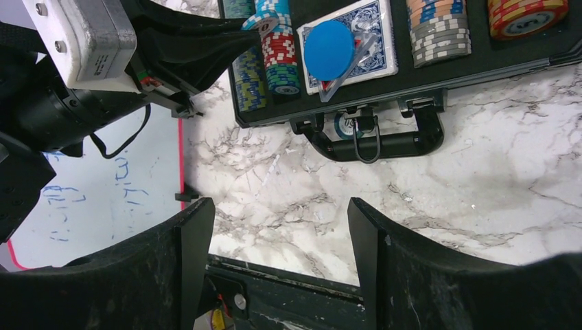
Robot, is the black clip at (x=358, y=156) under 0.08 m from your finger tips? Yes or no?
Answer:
No
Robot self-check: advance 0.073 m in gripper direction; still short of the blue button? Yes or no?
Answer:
Yes
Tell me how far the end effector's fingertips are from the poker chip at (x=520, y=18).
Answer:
0.189 m
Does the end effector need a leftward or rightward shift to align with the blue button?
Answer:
Right
